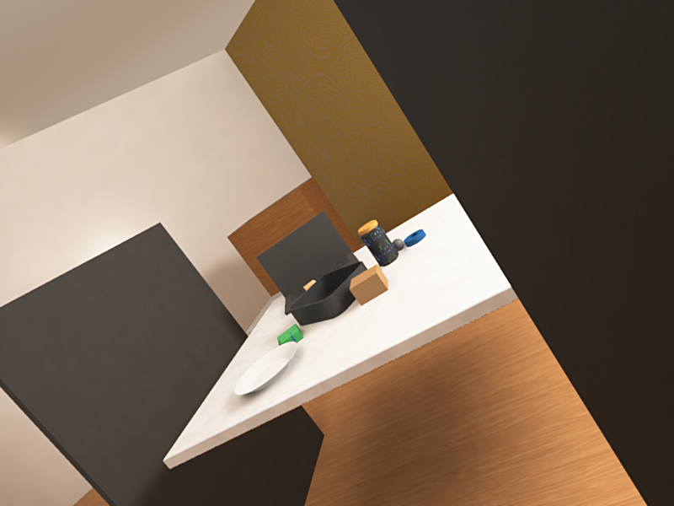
The real-world distance between the plate at pixel (x=266, y=369) and the box at pixel (x=369, y=285) is approximately 0.36 m.
The difference in camera distance, the laptop at pixel (x=306, y=257) minus the plate at pixel (x=266, y=369), is 0.58 m.
Going straight from point (x=462, y=409) to point (x=324, y=382) covers 0.97 m.
The depth offset of point (x=462, y=409) relative to the box at pixel (x=369, y=285) is 0.53 m.
Point (x=324, y=382) has a depth from the camera of 1.00 m.
Of point (x=403, y=228) and point (x=378, y=268), the camera is farther from point (x=403, y=228).
Of point (x=355, y=294) and point (x=346, y=258), the lower depth value goes to point (x=355, y=294).
